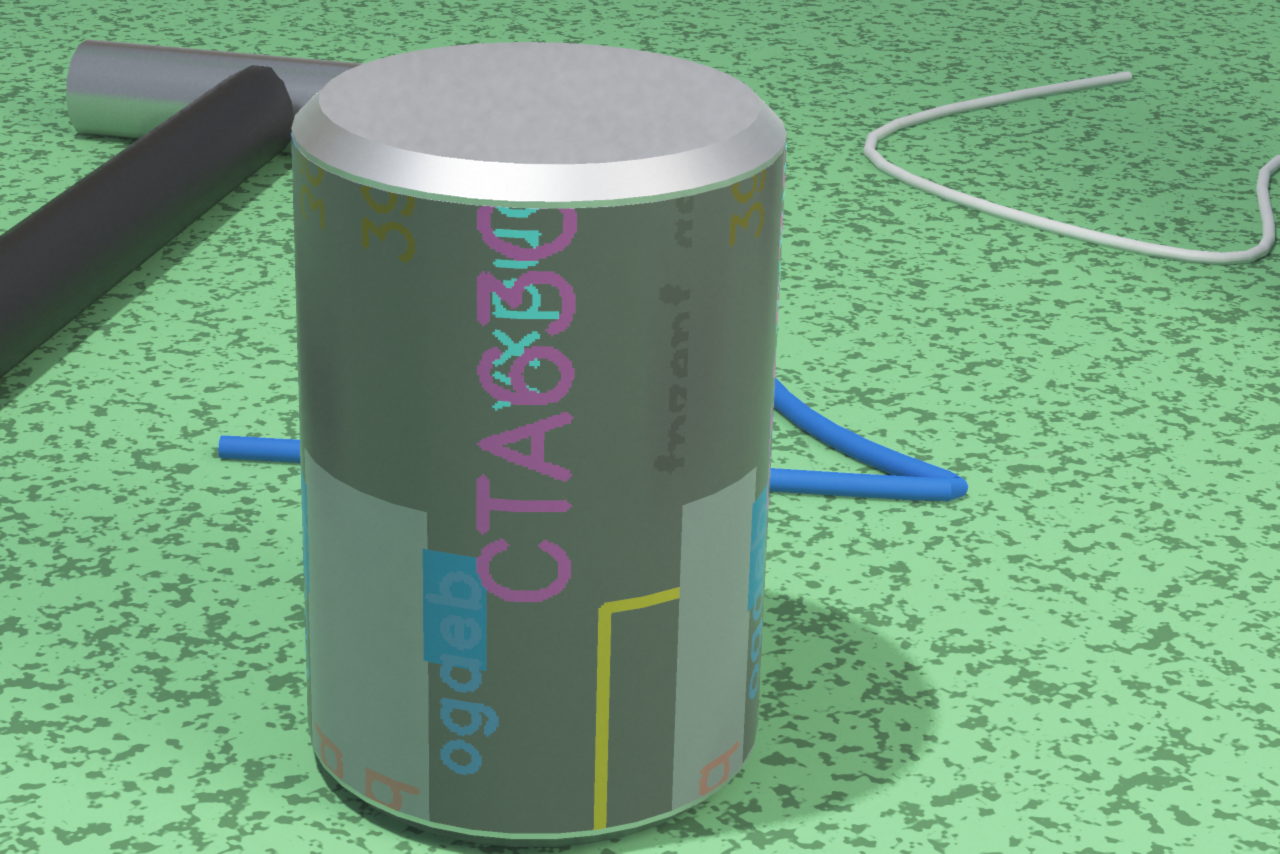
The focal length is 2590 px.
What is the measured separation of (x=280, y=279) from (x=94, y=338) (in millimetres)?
56

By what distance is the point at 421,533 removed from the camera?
378mm

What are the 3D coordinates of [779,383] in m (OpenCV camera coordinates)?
(0.031, -0.010, 0.565)

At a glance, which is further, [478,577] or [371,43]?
[371,43]

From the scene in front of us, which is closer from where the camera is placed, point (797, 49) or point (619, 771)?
point (619, 771)

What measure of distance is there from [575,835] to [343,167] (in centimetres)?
10.8

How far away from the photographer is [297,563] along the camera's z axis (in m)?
0.488

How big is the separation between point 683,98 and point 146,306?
0.256m

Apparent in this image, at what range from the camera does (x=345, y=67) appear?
0.713 meters

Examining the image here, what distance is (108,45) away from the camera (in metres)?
0.728

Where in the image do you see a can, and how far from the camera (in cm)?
(535,433), 36.8 cm

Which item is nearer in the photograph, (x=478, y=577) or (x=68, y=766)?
(x=478, y=577)

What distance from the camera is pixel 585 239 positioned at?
0.357m

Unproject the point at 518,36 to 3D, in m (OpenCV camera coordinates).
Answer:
(-0.040, -0.129, 0.852)

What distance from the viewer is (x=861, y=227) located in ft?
2.231

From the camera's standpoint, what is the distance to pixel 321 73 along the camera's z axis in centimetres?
71.1

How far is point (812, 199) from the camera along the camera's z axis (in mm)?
701
